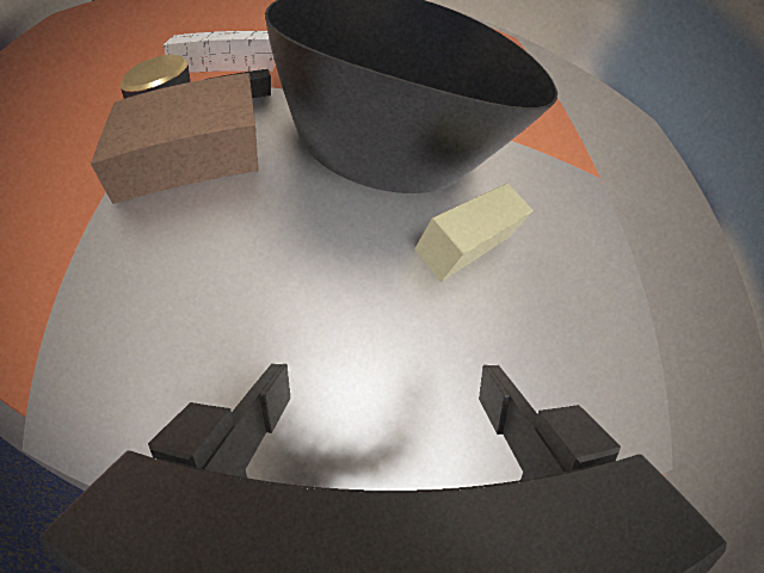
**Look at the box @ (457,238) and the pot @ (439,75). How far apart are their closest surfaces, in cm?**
2.5 centimeters

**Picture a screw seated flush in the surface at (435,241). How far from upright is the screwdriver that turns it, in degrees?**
90 degrees

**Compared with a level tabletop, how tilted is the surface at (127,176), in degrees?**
90 degrees

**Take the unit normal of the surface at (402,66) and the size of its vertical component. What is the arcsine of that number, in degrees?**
17 degrees

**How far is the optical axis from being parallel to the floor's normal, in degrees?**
30 degrees

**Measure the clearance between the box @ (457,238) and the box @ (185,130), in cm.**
14.6 centimeters

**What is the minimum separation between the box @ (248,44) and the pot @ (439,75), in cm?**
6.7 centimeters

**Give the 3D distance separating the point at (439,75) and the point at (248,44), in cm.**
23.4 centimeters

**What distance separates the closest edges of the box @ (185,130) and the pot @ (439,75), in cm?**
2.6 centimeters

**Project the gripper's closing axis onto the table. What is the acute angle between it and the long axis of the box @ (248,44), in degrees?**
3 degrees

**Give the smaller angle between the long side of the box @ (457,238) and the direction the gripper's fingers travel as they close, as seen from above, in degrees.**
37 degrees

